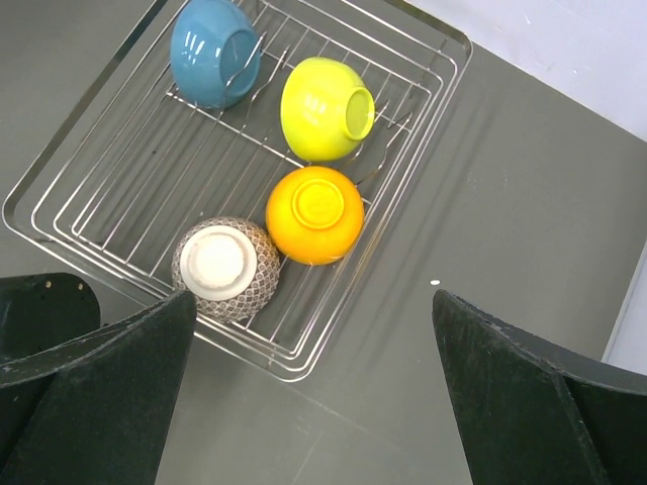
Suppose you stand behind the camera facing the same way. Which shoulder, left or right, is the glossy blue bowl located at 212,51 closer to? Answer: Left
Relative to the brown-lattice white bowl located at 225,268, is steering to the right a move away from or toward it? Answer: Away from
